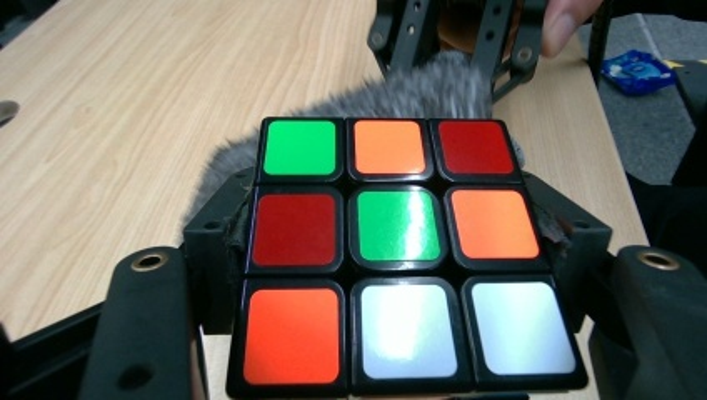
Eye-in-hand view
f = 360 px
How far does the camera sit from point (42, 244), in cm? It's roughly 24.0cm from the lens.
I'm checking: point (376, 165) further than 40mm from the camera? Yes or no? yes
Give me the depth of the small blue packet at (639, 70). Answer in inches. I'd estimate 47.6in.
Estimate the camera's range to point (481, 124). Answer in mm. Estimated at 90mm.
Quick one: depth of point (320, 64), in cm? Roughly 32.2cm.
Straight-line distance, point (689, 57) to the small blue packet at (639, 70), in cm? About 26.8cm.
